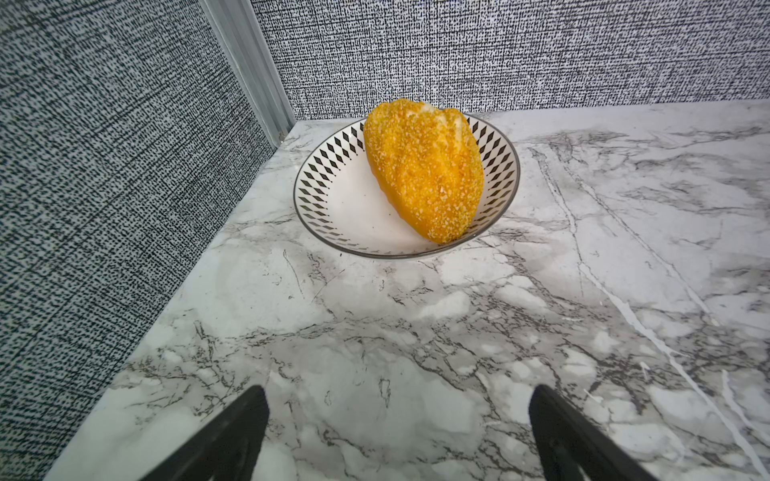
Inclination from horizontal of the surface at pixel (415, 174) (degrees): 28°
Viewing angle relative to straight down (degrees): 41°
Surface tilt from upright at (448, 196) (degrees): 46°
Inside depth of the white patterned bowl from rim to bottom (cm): 3.2 centimeters
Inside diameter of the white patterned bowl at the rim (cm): 18.8 centimeters
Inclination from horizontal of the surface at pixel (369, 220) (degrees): 6°
